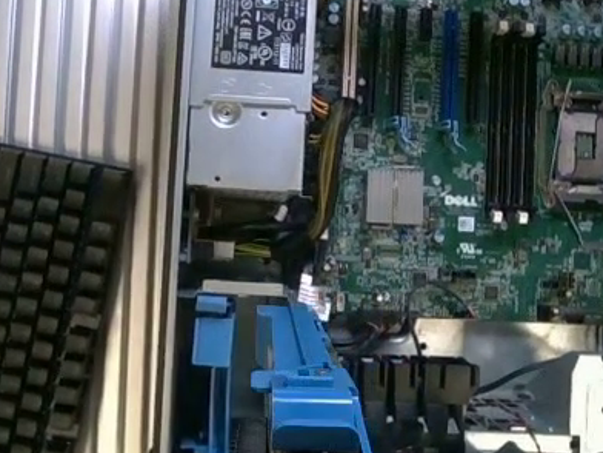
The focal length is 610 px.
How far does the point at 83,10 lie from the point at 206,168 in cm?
24.7

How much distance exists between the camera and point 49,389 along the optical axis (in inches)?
17.63

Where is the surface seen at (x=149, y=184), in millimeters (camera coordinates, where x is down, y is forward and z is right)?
(-34, 483, -123)

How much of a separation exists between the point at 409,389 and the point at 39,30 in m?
0.396

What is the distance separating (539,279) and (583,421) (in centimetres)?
11.9

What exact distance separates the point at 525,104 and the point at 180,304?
32.6 cm

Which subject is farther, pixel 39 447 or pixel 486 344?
pixel 486 344

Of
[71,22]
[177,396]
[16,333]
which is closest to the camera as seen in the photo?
[177,396]

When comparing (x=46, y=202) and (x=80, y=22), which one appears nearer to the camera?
(x=46, y=202)

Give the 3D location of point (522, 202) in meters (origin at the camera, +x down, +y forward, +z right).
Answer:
(-0.019, 0.490, 0.174)

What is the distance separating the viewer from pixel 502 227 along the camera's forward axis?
0.486m

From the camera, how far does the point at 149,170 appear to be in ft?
1.586

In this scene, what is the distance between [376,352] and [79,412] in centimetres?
23.1

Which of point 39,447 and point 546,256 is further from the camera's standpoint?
point 546,256

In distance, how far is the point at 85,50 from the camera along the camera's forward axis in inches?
18.78

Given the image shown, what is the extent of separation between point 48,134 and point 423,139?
30.1cm

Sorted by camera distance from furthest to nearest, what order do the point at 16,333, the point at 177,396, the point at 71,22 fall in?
1. the point at 71,22
2. the point at 16,333
3. the point at 177,396

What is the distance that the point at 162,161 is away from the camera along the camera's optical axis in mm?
484

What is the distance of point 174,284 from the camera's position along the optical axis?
31.7 centimetres

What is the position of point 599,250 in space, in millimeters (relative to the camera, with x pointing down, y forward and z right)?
(19, 500, 238)

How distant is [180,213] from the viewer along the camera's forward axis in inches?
12.44

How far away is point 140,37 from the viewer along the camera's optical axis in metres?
0.482

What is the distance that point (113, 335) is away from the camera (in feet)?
1.556
